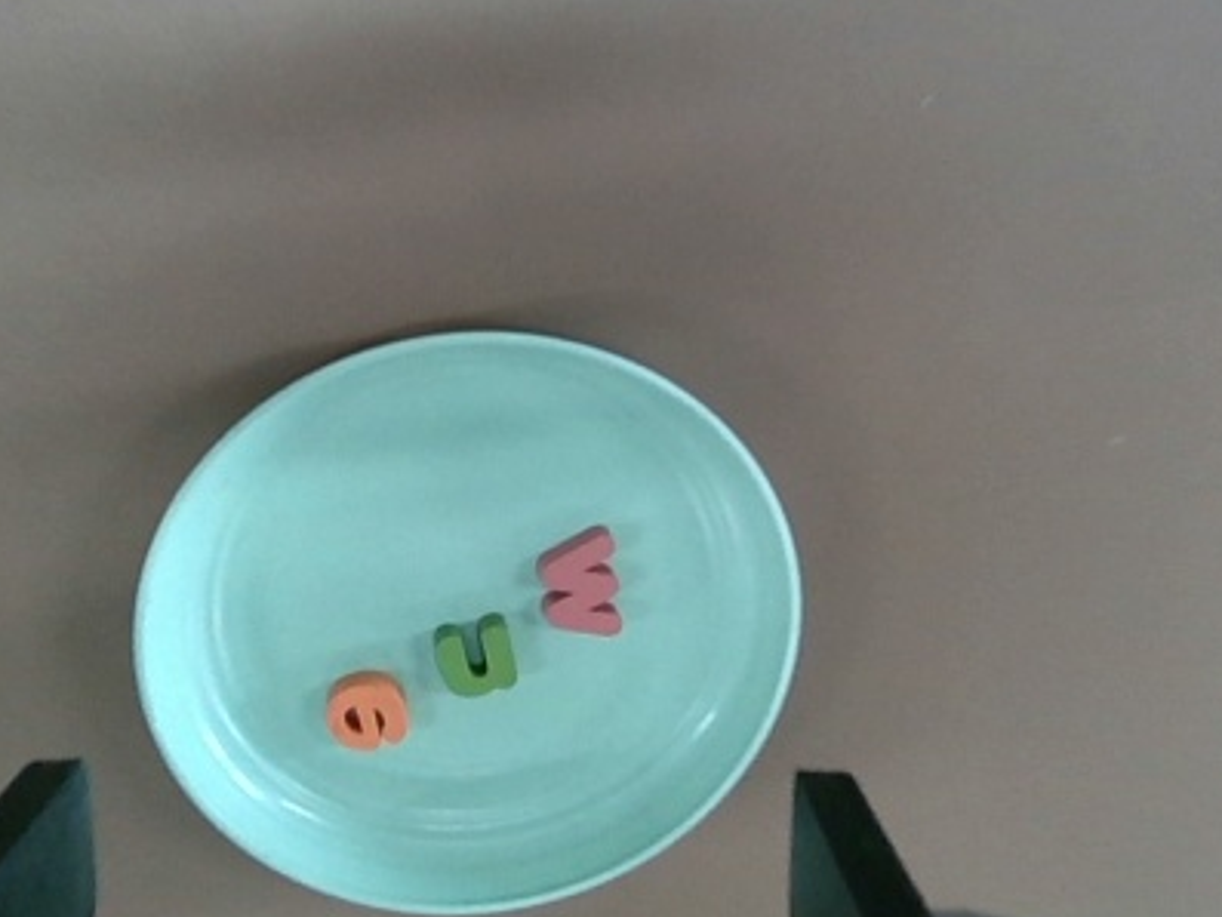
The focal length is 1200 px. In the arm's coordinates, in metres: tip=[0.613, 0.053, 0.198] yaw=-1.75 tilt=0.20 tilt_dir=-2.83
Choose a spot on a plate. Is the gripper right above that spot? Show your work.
Plate: at (340, 509)
Where the gripper would land: (423, 376)
Error right in the image ≈ -0.027 m
Error up in the image ≈ -0.042 m
Image right, in the arm's axes = (cos(yaw), sin(yaw)) = (cos(-1.75), sin(-1.75)) = (-0.178, -0.984)
Image up, in the arm's axes = (-sin(yaw), cos(yaw)) = (0.984, -0.178)
Move = error right * image right + error up * image up = -0.027 * (-0.178, -0.984) + (-0.042) * (0.984, -0.178) = (-0.037, 0.034) m
Goal = tip + move = (0.613, 0.053) + (-0.037, 0.034) = (0.576, 0.087) m
Distance to move = sqrt((-0.037)^2 + 0.034^2) = 0.050 m
Lined up (within 0.02 m)? 0.050 >= 0.02, so no
